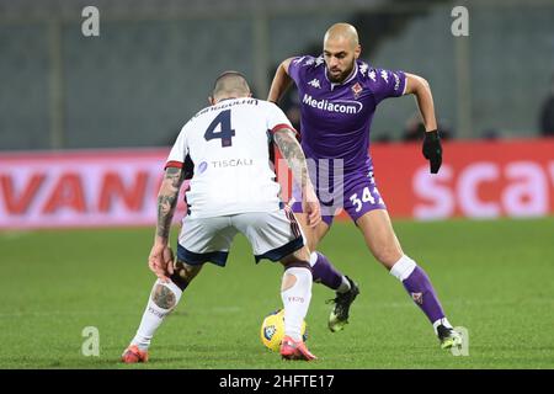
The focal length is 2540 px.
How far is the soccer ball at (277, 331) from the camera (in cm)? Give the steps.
Edges: (260, 330), (306, 330)
Physical span ≈ 30.8 cm
Span in pixels = 306 - 260 = 46 px
Depth = focal length · physical span / span in pixels = 2540 · 30.8 / 46 = 1700.7 cm
